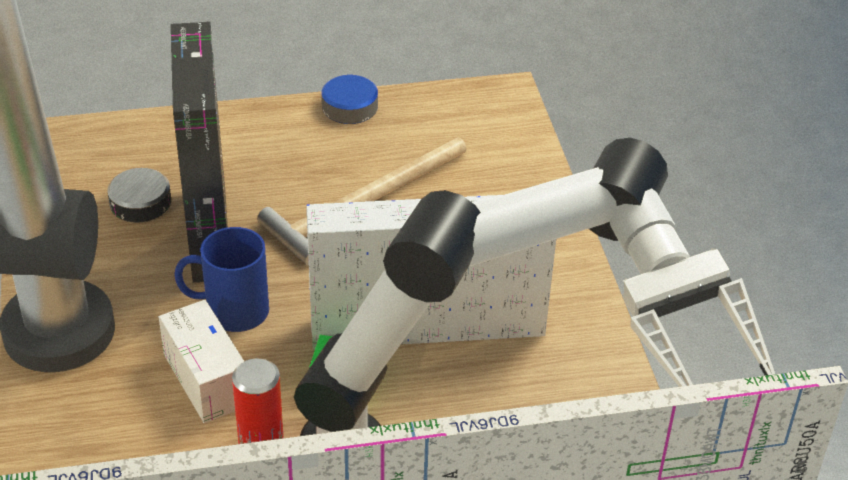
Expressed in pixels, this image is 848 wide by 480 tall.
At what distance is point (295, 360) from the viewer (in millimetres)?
1844

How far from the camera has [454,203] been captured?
1435mm

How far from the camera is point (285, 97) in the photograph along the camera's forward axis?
2242mm

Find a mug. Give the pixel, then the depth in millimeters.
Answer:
[231,288], 1825 millimeters

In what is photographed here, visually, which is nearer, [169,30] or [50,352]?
[50,352]

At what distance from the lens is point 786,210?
311.2 cm

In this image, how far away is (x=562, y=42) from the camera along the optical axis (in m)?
3.546

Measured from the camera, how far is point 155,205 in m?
2.011

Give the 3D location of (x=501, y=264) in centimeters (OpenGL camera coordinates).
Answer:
(9.4, -3.0, -178.9)

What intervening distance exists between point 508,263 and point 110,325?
0.505 metres

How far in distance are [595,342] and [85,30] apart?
2.053 meters

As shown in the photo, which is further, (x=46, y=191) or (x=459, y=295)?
(x=459, y=295)

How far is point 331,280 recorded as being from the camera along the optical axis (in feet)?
5.835

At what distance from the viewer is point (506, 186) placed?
2101 millimetres

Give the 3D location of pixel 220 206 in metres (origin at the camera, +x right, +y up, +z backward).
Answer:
(-0.257, 0.042, -1.858)

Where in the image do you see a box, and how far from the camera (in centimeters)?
(201, 358), 174.7 centimeters

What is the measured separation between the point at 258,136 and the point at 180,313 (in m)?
0.446

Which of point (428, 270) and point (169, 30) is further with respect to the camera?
point (169, 30)

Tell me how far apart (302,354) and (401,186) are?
346mm
